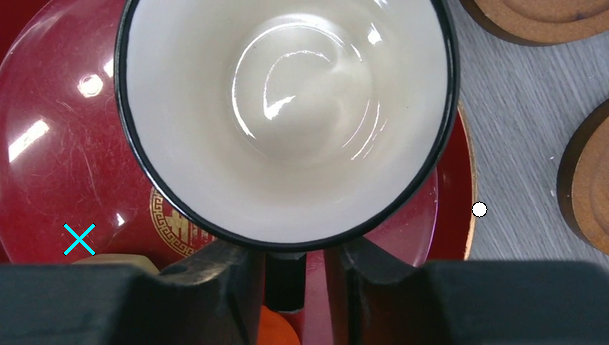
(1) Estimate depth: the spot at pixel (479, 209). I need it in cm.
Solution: 18.8
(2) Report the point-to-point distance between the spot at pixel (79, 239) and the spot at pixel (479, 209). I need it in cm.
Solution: 25.2
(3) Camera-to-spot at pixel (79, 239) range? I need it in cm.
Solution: 19.9
